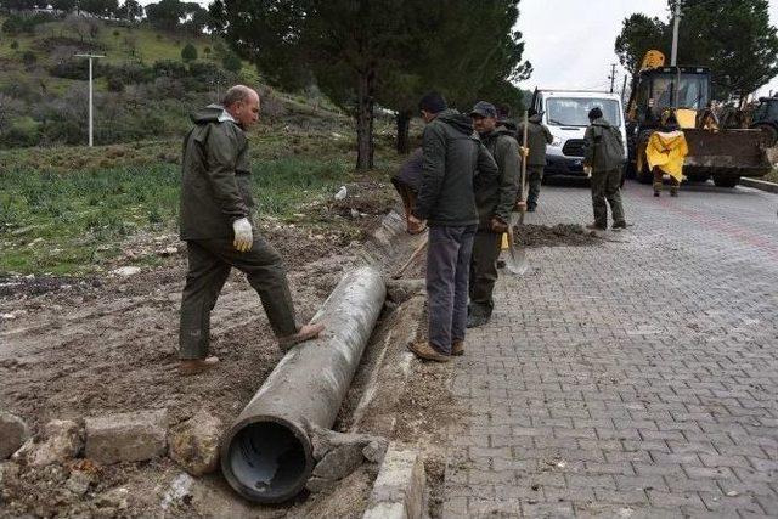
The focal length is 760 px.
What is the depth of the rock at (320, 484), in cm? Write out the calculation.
Endpoints: (307, 481), (338, 481)
Physical size ≈ 15.3 cm
Size in pixels = 338 - 307 = 31 px
Distance = focal length · physical size / size in pixels = 760 · 15.3 / 31 = 375.1 cm
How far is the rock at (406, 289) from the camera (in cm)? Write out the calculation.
Endpoints: (386, 292), (425, 290)
Physical size ≈ 37.0 cm
Size in pixels = √((425 - 386)² + (292 - 290)²) = 39 px
Distance = focal length · physical size / size in pixels = 760 · 37.0 / 39 = 721.0 cm
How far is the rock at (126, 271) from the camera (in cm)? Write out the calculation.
Endpoints: (112, 271), (141, 271)
Physical size ≈ 29.3 cm
Size in pixels = 141 - 112 = 29 px
Distance = focal length · physical size / size in pixels = 760 · 29.3 / 29 = 767.9 cm
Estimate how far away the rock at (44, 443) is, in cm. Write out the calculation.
Endpoints: (11, 457), (83, 442)
Physical size ≈ 37.0 cm
Size in pixels = √((83 - 11)² + (457 - 442)²) = 74 px
Distance = focal length · physical size / size in pixels = 760 · 37.0 / 74 = 380.0 cm
